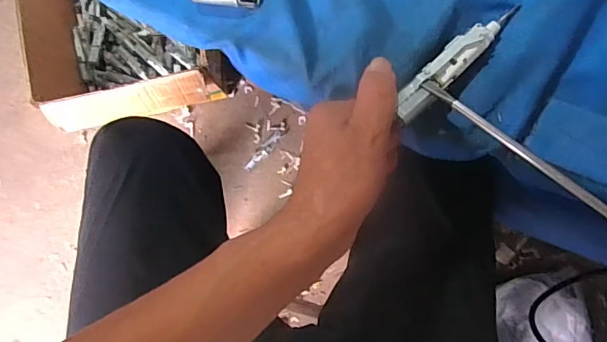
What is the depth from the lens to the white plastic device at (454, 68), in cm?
30.1
